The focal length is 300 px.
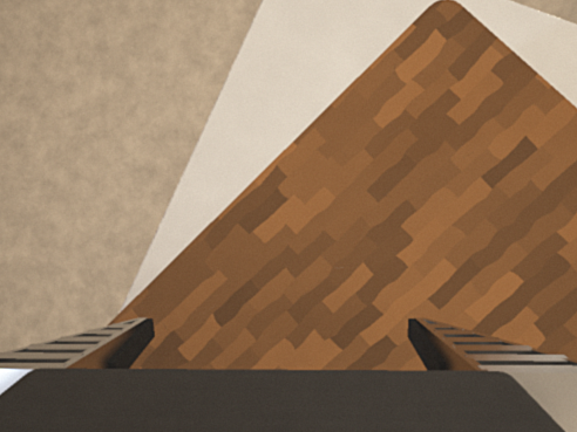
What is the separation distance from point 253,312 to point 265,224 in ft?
0.203

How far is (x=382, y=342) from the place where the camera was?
0.202 metres

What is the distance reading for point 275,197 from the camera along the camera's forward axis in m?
0.212

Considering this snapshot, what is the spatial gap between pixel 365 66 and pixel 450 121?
0.222 ft

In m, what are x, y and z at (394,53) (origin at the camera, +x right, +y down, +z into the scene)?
(0.071, -0.109, 0.205)

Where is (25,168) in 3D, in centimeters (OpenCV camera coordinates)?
(-94.1, -17.2, 109.2)

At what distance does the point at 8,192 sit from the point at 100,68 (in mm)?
555

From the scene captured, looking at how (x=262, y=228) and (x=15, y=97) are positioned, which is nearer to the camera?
(x=262, y=228)

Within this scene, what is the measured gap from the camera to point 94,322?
1.052 m

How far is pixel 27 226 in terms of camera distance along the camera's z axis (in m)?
1.087

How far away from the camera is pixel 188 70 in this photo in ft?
3.377

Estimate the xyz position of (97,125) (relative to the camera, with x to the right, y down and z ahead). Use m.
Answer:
(-0.664, -0.314, 1.063)

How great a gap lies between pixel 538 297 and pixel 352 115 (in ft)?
0.548

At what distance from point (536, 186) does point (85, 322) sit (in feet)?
4.199

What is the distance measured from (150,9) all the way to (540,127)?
124.7cm

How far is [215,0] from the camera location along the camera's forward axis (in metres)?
1.023

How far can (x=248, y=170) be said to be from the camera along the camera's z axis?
0.706 ft

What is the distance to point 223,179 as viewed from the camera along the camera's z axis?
0.713 feet

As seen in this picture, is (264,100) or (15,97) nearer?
(264,100)

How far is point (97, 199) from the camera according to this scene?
1059mm
